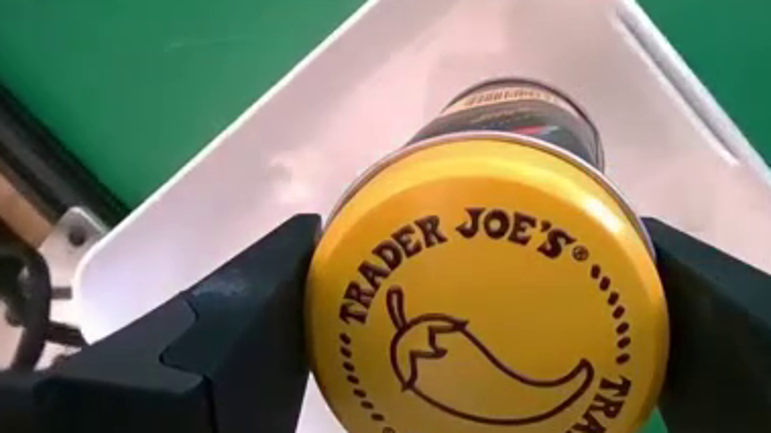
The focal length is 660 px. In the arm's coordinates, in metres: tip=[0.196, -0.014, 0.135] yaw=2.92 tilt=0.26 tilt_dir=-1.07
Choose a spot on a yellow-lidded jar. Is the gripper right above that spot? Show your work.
Yellow-lidded jar: at (487, 305)
Going straight down, the gripper lands at: (457, 247)
Offset right in the picture ~ 0.007 m
Offset up in the picture ~ 0.003 m
Picture right, in the arm's axes = (cos(yaw), sin(yaw)) = (cos(2.92), sin(2.92)) = (-0.976, 0.220)
Picture up, in the arm's axes = (-sin(yaw), cos(yaw)) = (-0.220, -0.976)
Move = offset right * picture right + offset up * picture up = 0.007 * (-0.976, 0.220) + 0.003 * (-0.220, -0.976) = (-0.007, -0.001) m
New position = tip + move = (0.196, -0.014) + (-0.007, -0.001) = (0.189, -0.015) m
Length of the move = sqrt((-0.007)**2 + (-0.001)**2) = 0.007 m
Lined up (within 0.02 m)? 0.007 < 0.02, so yes
